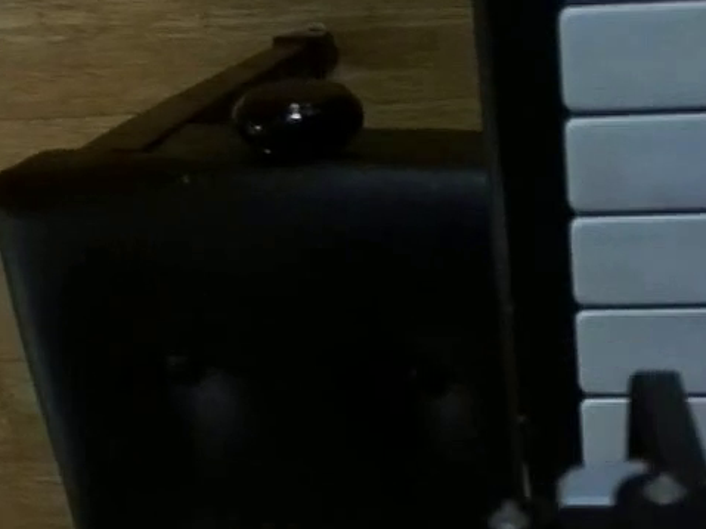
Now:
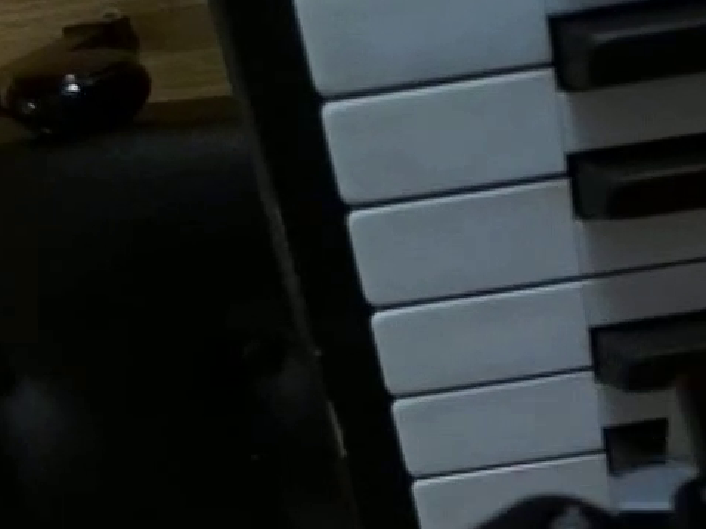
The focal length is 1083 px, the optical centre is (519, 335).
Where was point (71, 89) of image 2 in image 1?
[294, 117]
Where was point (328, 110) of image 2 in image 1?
[576, 222]
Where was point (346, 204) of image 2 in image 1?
[576, 302]
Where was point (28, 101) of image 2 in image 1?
[256, 123]
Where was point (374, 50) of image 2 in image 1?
[625, 178]
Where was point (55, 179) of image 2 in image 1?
[269, 196]
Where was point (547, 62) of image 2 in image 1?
out of view
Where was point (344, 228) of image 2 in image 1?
[571, 321]
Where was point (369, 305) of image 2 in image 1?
[581, 390]
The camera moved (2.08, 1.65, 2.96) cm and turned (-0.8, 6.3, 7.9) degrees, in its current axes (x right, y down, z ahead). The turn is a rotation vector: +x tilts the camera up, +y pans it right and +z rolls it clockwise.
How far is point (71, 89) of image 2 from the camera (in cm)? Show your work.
Same point in image 1: (294, 117)
Lens distortion: small
With the camera's turn undone = (294, 117) rotated by (0.8, -6.3, -7.9) degrees = (136, 137)
Disparity in x = 136 - 71 = 65 px
Pixels from centre = 136 - 519 = -383 px
Depth = (focal length * move right - pixels from centre * move ahead) / disparity = (1083 * 2.08 - (-383) * 2.96) / 65 = (2252.64 - (-1133.68)) / 65 = 3386.32 / 65 = 52.1 cm
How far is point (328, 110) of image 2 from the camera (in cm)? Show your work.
Same point in image 1: (576, 222)
Lens distortion: small
With the camera's turn undone = (576, 222) rotated by (0.8, -6.3, -7.9) degrees = (440, 208)
Disparity in x = 440 - 328 = 112 px
Pixels from centre = 440 - 519 = -79 px
Depth = (focal length * move right - pixels from centre * move ahead) / disparity = (1083 * 2.08 - (-79) * 2.96) / 112 = (2252.64 - (-233.84)) / 112 = 2486.48 / 112 = 22.2 cm
